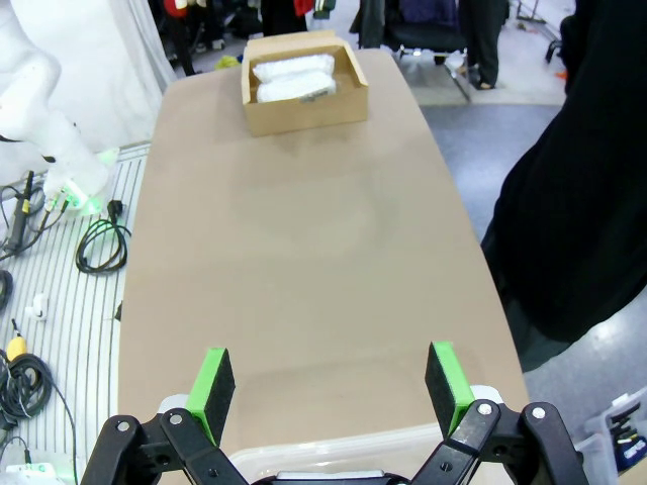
**Question:** What's the depth to the spot at pixel x=554, y=60?
A) 8 ft B) 4 ft C) 18 ft
**Answer:** A) 8 ft

**Question:** What's the depth to the spot at pixel x=458, y=164?
A) 19 ft B) 11 ft C) 6 ft
**Answer:** C) 6 ft

**Question:** What's the depth to the spot at pixel x=468, y=107?
A) 1 ft B) 4 ft C) 2 ft D) 7 ft
**Answer:** D) 7 ft

**Question:** What's the depth to the spot at pixel x=280, y=267?
A) 3 ft B) 2 ft
**Answer:** B) 2 ft

**Question:** What's the depth to the spot at pixel x=76, y=450 (feet)? Round it.
**Answer:** 2 ft

**Question:** What's the depth to the spot at pixel x=454, y=91?
A) 7 ft B) 48 ft C) 25 ft D) 14 ft
**Answer:** A) 7 ft

**Question:** How far does the spot at pixel x=19, y=386 lie from the point of view of this shot (feet)? Round it.
**Answer:** 2 ft

**Question:** Estimate how far the spot at pixel x=458, y=164 lies from the spot at pixel x=468, y=107 in the physical scene.
A) 1 ft B) 4 ft C) 2 ft
**Answer:** C) 2 ft

